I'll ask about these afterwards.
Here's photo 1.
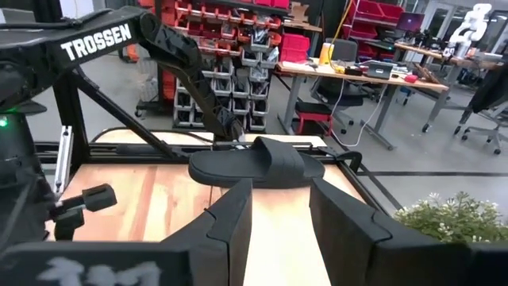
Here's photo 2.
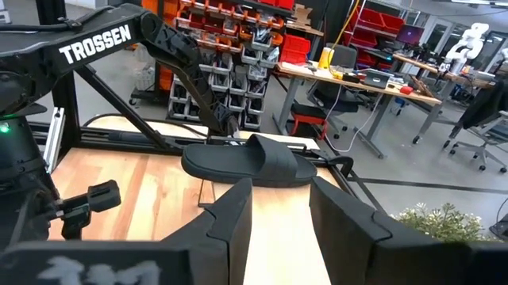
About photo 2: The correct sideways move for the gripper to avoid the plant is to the left.
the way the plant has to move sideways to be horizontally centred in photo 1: left.
